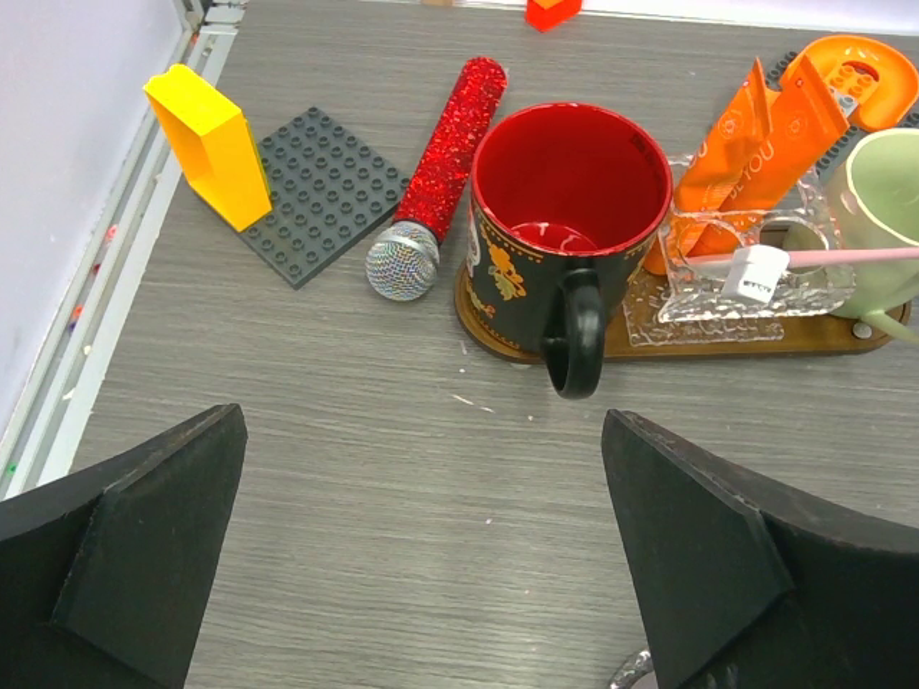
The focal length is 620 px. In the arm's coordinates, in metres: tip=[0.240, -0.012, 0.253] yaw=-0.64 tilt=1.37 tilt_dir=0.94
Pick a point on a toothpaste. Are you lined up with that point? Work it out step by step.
Toothpaste: pixel (743, 144)
Going straight down, the gripper lands at: (428, 576)
Gap right in the image: about 0.157 m
Gap up in the image: about 0.179 m
Image right, in the arm's axes = (cos(yaw), sin(yaw)) = (cos(-0.64), sin(-0.64)) = (0.802, -0.597)
Image up, in the arm's axes = (-sin(yaw), cos(yaw)) = (0.597, 0.802)
Move = gap right * image right + gap up * image up = 0.157 * (0.802, -0.597) + 0.179 * (0.597, 0.802) = (0.233, 0.050) m
New position = tip + move = (0.240, -0.012) + (0.233, 0.050) = (0.473, 0.038) m
Length of the move = sqrt(0.233^2 + 0.050^2) = 0.238 m
Lined up (within 0.02 m)? 0.238 >= 0.02, so no
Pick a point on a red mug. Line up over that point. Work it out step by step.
Red mug: pixel (567, 187)
Going straight down, the gripper lands at: (428, 576)
Gap right in the image: about 0.087 m
Gap up in the image: about 0.219 m
Image right, in the arm's axes = (cos(yaw), sin(yaw)) = (cos(-0.64), sin(-0.64)) = (0.802, -0.597)
Image up, in the arm's axes = (-sin(yaw), cos(yaw)) = (0.597, 0.802)
Move = gap right * image right + gap up * image up = 0.087 * (0.802, -0.597) + 0.219 * (0.597, 0.802) = (0.201, 0.124) m
New position = tip + move = (0.240, -0.012) + (0.201, 0.124) = (0.441, 0.112) m
Length of the move = sqrt(0.201^2 + 0.124^2) = 0.236 m
Lined up to begin with (within 0.02 m)? 0.236 >= 0.02, so no
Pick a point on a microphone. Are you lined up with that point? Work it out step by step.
Microphone: pixel (441, 158)
Going straight down, the gripper lands at: (428, 576)
Gap right in the image: about 0.009 m
Gap up in the image: about 0.288 m
Image right, in the arm's axes = (cos(yaw), sin(yaw)) = (cos(-0.64), sin(-0.64)) = (0.802, -0.597)
Image up, in the arm's axes = (-sin(yaw), cos(yaw)) = (0.597, 0.802)
Move = gap right * image right + gap up * image up = 0.009 * (0.802, -0.597) + 0.288 * (0.597, 0.802) = (0.179, 0.226) m
New position = tip + move = (0.240, -0.012) + (0.179, 0.226) = (0.419, 0.214) m
Length of the move = sqrt(0.179^2 + 0.226^2) = 0.288 m
Lined up (within 0.02 m)? 0.288 >= 0.02, so no
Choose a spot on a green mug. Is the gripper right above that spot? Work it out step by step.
Green mug: pixel (915, 194)
Going straight down, the gripper lands at: (428, 576)
Gap right in the image: about 0.303 m
Gap up in the image: about 0.212 m
Image right, in the arm's axes = (cos(yaw), sin(yaw)) = (cos(-0.64), sin(-0.64)) = (0.802, -0.597)
Image up, in the arm's axes = (-sin(yaw), cos(yaw)) = (0.597, 0.802)
Move = gap right * image right + gap up * image up = 0.303 * (0.802, -0.597) + 0.212 * (0.597, 0.802) = (0.370, -0.011) m
New position = tip + move = (0.240, -0.012) + (0.370, -0.011) = (0.610, -0.023) m
Length of the move = sqrt(0.370^2 + (-0.011)^2) = 0.370 m
Lined up (within 0.02 m)? 0.370 >= 0.02, so no
